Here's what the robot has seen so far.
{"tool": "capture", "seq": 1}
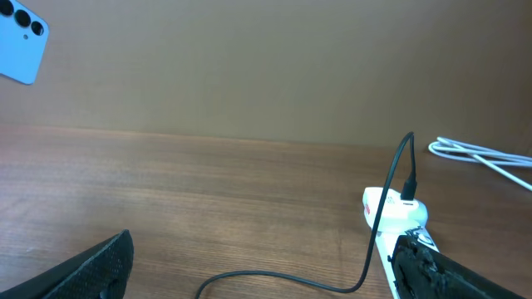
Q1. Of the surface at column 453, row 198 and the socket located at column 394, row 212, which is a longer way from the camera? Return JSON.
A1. {"answer": "surface at column 453, row 198"}

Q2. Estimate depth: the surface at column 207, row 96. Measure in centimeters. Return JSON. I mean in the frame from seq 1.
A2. {"answer_cm": 61.5}

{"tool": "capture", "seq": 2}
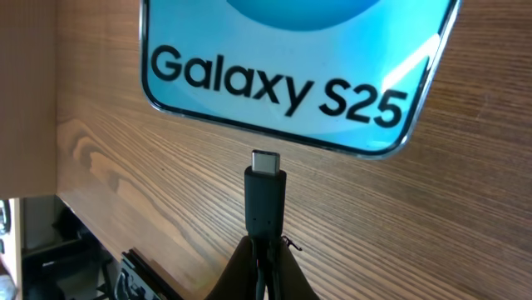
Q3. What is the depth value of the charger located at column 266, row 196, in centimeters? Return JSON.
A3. {"answer_cm": 8.5}

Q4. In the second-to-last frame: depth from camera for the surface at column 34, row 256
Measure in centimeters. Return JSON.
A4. {"answer_cm": 31.5}

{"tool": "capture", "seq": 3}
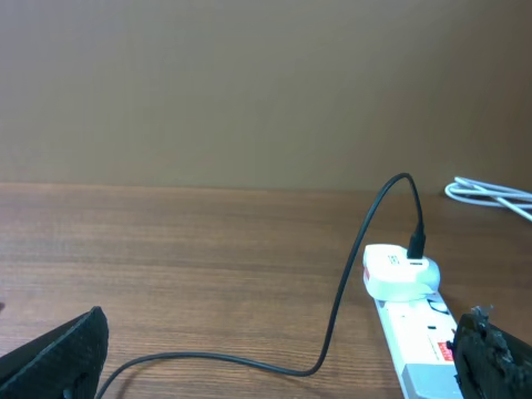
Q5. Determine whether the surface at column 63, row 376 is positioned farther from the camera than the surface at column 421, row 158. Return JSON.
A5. {"answer": false}

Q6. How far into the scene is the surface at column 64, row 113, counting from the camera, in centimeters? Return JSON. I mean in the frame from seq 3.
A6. {"answer_cm": 59.8}

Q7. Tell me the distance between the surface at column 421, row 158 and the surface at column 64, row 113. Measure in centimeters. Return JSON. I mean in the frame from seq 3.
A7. {"answer_cm": 60.5}

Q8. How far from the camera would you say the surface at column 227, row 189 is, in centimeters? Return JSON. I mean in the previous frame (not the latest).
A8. {"answer_cm": 33.0}

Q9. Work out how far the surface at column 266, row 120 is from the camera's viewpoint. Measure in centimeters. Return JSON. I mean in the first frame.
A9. {"answer_cm": 62.7}

